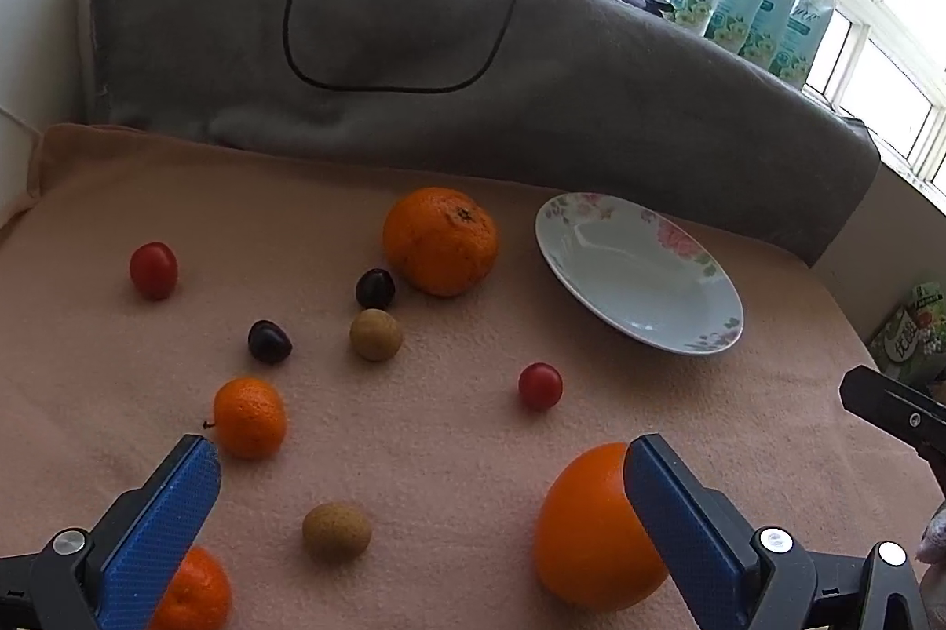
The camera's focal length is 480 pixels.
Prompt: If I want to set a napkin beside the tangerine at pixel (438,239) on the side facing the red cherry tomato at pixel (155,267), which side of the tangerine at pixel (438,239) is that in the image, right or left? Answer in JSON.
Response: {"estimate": "left"}

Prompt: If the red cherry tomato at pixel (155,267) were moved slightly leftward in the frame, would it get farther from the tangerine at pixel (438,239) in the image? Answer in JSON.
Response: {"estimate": "yes"}

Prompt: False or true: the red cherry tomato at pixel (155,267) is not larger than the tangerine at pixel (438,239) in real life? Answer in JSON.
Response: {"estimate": "true"}

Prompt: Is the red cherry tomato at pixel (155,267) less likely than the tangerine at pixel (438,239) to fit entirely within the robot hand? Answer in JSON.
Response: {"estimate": "no"}

